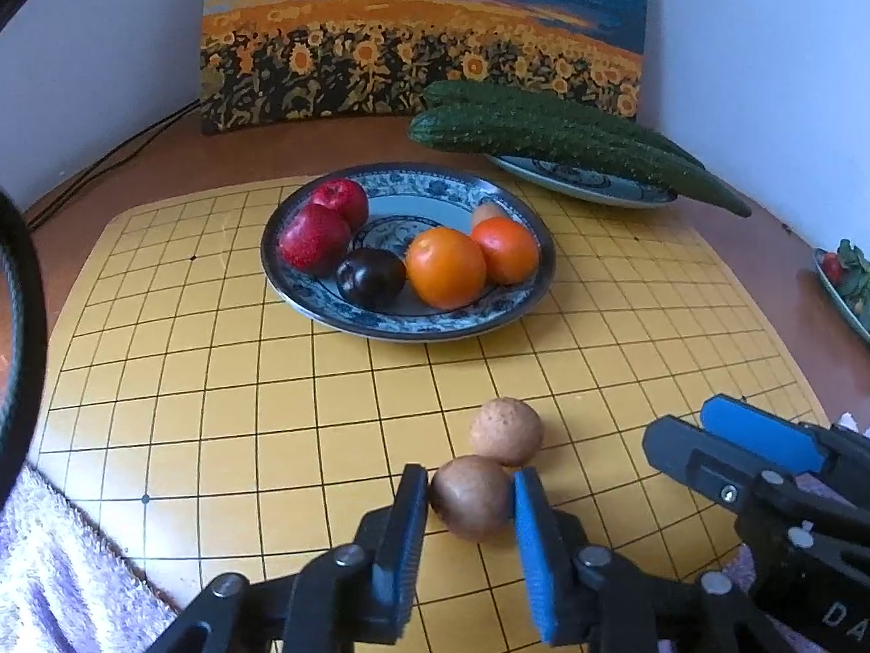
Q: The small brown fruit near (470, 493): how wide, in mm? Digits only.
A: 23
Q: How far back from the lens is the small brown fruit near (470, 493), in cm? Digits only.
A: 11.0
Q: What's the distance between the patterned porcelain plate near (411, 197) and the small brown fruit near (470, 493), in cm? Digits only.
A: 18.8
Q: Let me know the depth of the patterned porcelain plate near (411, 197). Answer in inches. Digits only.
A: 9.0
